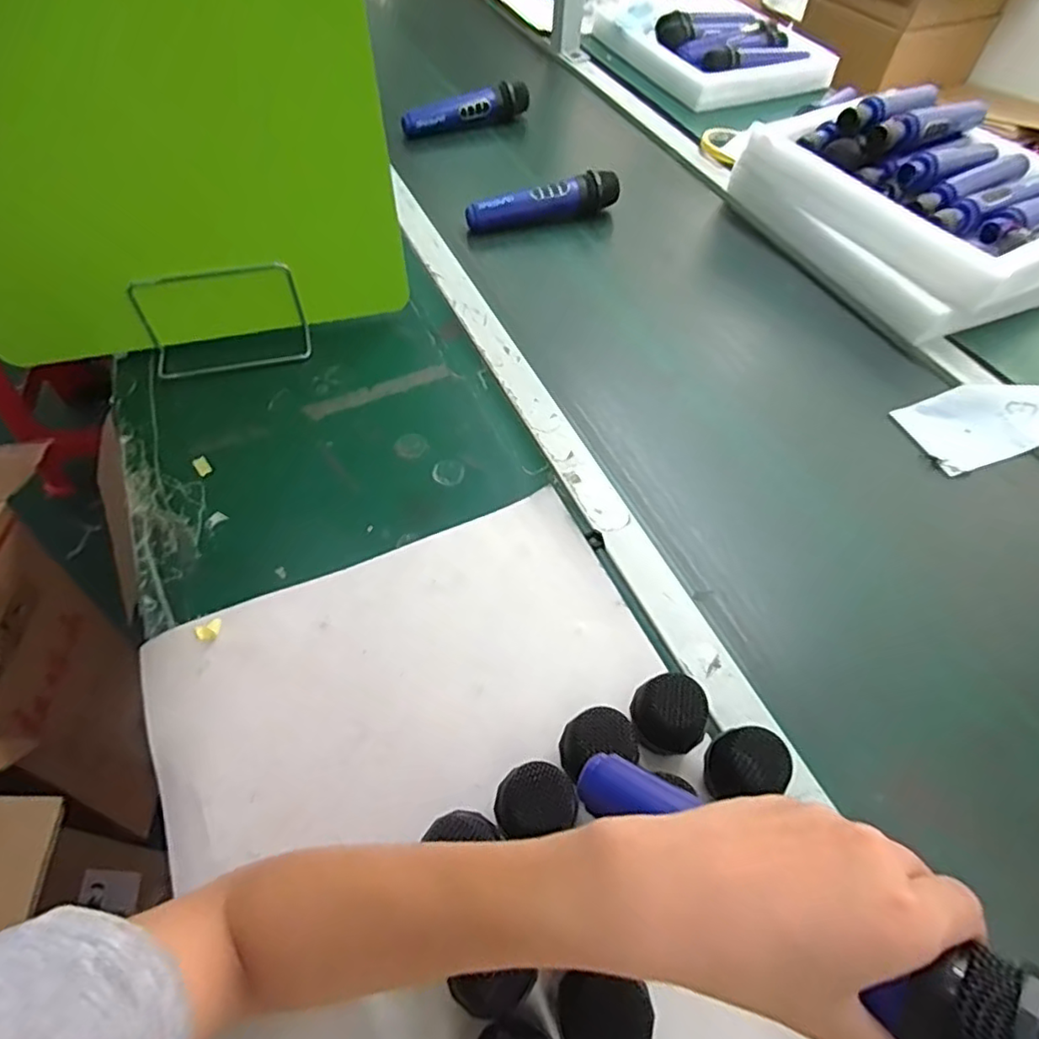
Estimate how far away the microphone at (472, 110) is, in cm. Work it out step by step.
Opposite edges: (402, 132), (530, 94)
Real size across the view: about 20.1 cm
Size in pixels = sqrt((530 - 402)^2 + (132 - 94)^2) = 134 px
Focal length: about 610 px
Depth = focal length * real size / size in pixels = 610 * 20.1 / 134 = 91.5 cm
